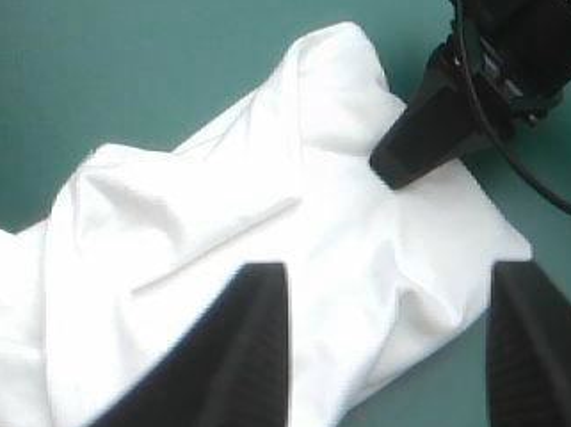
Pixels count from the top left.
depth of the spot at (x=228, y=105)
[cm] Leave out the unit. Answer: 47.9
distance camera the spot at (x=536, y=360)
[cm] Leave out the unit. Answer: 9.1
how far the spot at (x=308, y=18) from the spot at (x=139, y=139)
[cm] Leave out the unit. Answer: 11.6
Compared to the spot at (x=463, y=24), how much farther from the lens is the spot at (x=139, y=139) (cm)? Leave out the unit. Answer: 9.7
